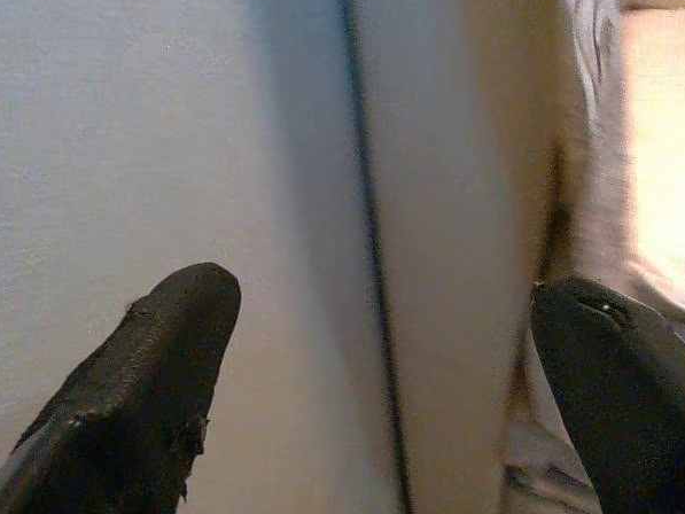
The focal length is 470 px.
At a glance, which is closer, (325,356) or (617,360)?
(617,360)

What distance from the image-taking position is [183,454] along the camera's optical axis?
0.075m

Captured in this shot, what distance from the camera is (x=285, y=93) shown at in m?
0.314

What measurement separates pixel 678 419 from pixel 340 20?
14.15 inches

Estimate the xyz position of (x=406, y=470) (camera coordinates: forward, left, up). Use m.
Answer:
(0.680, -0.093, -0.311)

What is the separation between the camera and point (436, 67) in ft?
1.068

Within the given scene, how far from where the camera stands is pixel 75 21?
187 mm

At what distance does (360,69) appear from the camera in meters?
0.376

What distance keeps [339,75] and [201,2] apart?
0.143 meters

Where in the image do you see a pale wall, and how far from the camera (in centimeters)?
(150,132), 22.6 centimeters

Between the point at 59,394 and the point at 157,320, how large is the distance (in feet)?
0.056

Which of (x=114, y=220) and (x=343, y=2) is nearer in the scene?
(x=114, y=220)

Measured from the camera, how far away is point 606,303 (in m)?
0.081

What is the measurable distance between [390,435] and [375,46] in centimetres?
46.9

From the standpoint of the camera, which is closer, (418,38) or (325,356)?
(418,38)

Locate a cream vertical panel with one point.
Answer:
[459,211]

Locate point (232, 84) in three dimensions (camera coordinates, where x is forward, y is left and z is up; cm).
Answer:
(27.0, 6.3, 9.9)

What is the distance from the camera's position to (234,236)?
294mm

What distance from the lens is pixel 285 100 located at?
1.035 feet
